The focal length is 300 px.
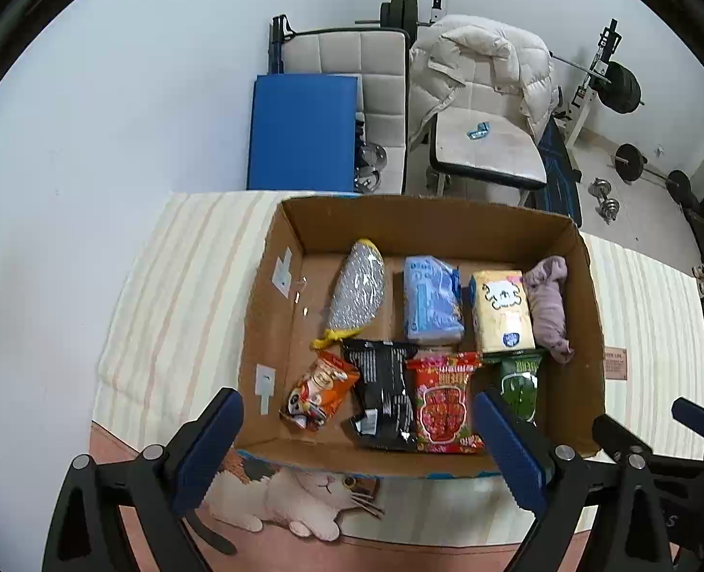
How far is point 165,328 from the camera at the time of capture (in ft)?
1.237

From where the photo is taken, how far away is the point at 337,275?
37.4 centimetres

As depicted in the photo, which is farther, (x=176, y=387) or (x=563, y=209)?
(x=563, y=209)

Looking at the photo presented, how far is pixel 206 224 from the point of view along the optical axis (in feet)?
1.481

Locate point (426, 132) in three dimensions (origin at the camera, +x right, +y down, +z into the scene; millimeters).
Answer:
(316, -666, 1118)

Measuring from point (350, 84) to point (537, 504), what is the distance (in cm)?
90.1

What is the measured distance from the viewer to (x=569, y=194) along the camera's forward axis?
1147mm

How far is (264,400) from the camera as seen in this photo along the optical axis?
0.271 metres

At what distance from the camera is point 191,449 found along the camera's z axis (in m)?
0.070

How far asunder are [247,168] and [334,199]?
23.15 inches

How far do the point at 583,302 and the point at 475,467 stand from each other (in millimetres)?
203

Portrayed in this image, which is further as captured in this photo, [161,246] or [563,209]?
[563,209]

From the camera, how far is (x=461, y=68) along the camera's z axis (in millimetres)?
845

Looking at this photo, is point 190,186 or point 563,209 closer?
point 190,186

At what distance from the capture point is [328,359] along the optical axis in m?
0.299

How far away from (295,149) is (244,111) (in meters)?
0.186

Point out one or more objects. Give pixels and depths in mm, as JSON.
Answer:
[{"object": "blue tissue pack", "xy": [430, 299], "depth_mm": 309}, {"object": "white jacket", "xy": [508, 72], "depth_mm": 784}, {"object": "rolled mauve cloth", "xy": [547, 304], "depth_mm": 267}, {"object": "yellow tissue pack", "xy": [501, 309], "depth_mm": 288}, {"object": "silver scrubber", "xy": [357, 292], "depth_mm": 322}, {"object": "open cardboard box", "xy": [590, 343], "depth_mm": 220}]

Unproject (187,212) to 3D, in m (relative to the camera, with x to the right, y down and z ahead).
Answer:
(-0.304, -0.140, 0.471)
